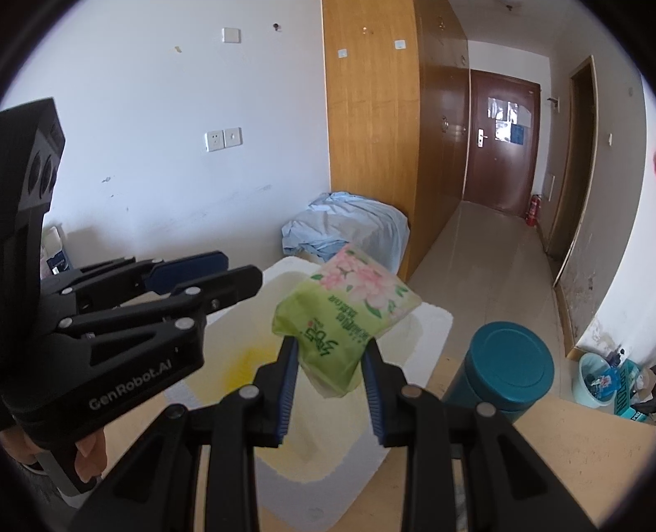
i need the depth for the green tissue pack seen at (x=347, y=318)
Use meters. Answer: About 0.113 meters.
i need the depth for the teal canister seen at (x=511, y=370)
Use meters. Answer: About 0.145 meters.
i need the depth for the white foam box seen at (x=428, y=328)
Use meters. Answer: About 0.169 meters.
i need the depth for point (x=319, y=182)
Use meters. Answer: About 1.550 meters.
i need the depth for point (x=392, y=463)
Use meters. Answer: About 0.206 meters.
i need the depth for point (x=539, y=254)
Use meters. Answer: About 2.003 meters.
